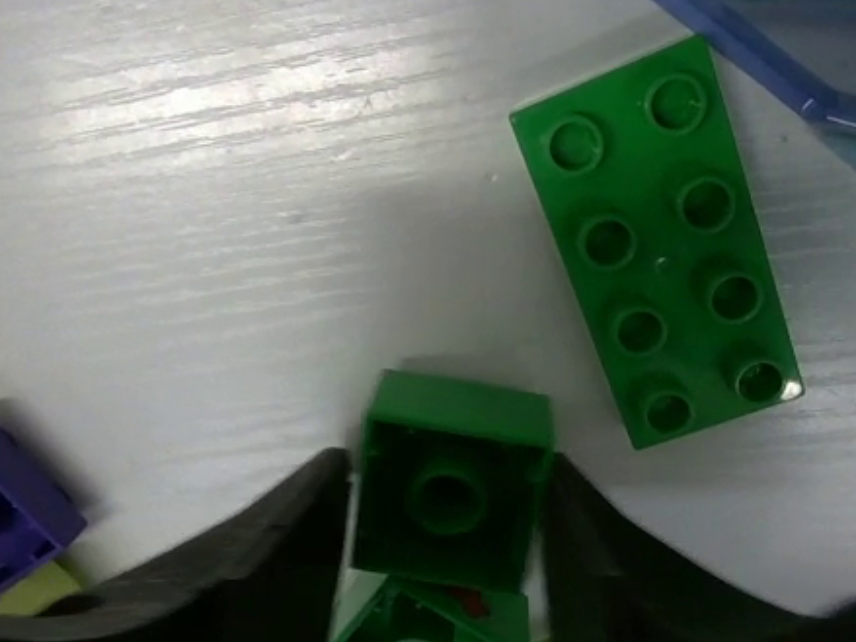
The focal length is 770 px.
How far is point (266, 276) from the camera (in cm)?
13.9
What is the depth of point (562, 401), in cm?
14.5
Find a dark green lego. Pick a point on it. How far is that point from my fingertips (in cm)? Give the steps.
Where the fingertips would meet: pixel (441, 469), depth ≈ 14.9 cm
Dark green lego: pixel (630, 153), depth ≈ 12.1 cm
Forward = object depth - fingertip depth = 12.1 - 14.9 = -2.8 cm
Right of the fingertips ≈ 3.1 cm
Down from the fingertips ≈ -5.4 cm
Straight-line distance = sqrt(forward^2 + right^2 + down^2) = sqrt((-2.8)^2 + 3.1^2 + (-5.4)^2) = 6.8 cm
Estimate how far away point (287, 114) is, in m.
0.13
